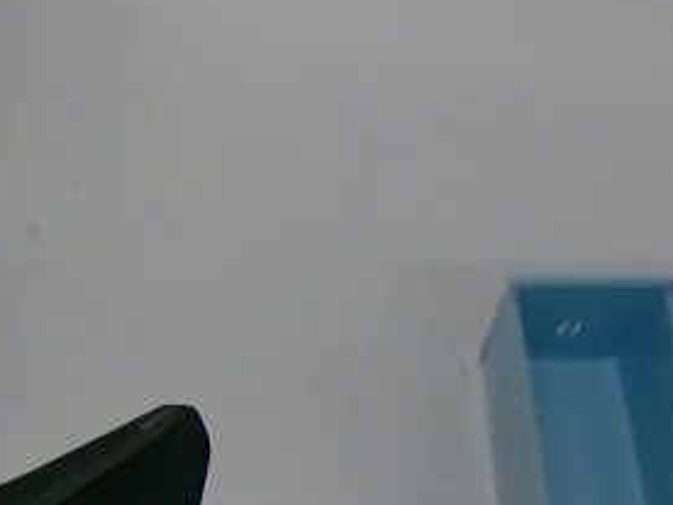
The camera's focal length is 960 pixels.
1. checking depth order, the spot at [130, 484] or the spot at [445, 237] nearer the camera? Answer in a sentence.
Depth-wise, of the spot at [130, 484] and the spot at [445, 237], the nearer is the spot at [130, 484].
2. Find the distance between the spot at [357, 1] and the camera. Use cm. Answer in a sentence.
The spot at [357, 1] has a depth from the camera of 58.2 centimeters.
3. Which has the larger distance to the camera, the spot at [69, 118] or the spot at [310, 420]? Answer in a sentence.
Of the spot at [69, 118] and the spot at [310, 420], the one farther from the camera is the spot at [69, 118].
